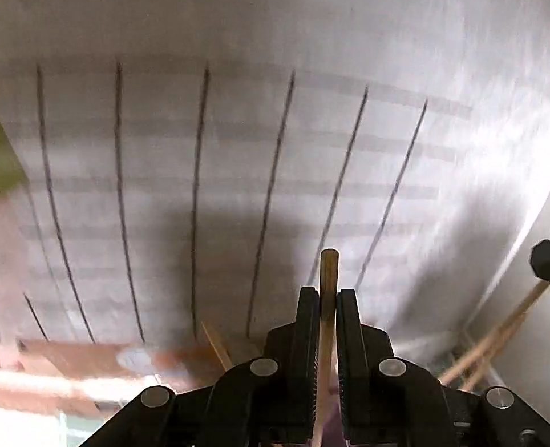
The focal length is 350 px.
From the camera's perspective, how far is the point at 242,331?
0.261m

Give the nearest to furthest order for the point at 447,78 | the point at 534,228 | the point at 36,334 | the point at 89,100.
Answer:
the point at 89,100
the point at 447,78
the point at 36,334
the point at 534,228

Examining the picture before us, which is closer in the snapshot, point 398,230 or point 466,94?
point 466,94

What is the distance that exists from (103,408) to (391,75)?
34.8 cm

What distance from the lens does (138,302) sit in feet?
0.715

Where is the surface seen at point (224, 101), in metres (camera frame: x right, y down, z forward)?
(-0.025, -0.056, 0.156)

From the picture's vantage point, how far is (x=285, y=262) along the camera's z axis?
227 millimetres

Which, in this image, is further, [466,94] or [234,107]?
[466,94]

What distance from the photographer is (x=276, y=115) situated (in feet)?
0.545

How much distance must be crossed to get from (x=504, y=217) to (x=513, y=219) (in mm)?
16

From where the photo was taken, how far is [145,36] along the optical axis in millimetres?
129

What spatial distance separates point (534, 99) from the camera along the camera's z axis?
7.66 inches

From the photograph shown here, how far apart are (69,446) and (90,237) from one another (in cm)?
22.0

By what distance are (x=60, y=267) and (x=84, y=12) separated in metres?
0.144

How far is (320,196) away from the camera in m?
0.202

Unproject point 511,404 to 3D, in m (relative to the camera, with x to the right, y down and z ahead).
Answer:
(0.047, 0.039, 0.053)

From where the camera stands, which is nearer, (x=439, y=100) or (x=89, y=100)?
(x=89, y=100)

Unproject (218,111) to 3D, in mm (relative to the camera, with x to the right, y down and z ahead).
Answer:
(-28, -52, 158)

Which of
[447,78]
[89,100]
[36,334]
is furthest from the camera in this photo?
[36,334]

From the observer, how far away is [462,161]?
0.214 metres

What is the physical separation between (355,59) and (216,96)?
70 mm

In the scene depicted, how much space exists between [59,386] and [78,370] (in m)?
0.035

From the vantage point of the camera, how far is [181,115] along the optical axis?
15.5 centimetres
